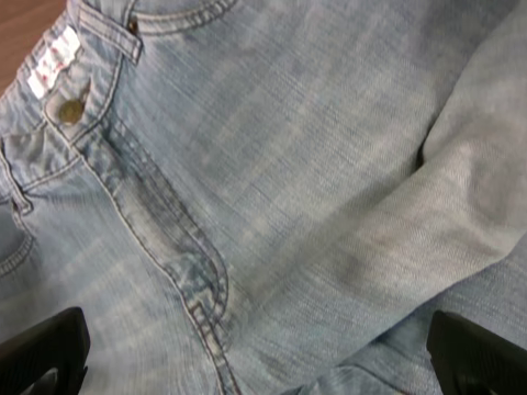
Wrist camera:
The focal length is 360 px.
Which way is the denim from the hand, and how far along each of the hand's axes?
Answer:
For the jaws to reach the denim, they need to travel 3 cm right, 1 cm up and 9 cm forward.
